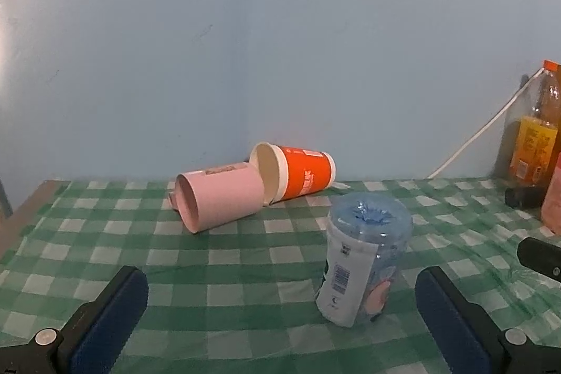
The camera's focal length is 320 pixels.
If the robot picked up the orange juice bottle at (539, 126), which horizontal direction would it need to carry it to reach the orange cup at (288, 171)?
left
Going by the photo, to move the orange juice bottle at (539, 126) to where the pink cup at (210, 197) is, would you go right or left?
left
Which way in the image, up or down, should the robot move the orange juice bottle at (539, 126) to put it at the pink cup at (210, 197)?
down
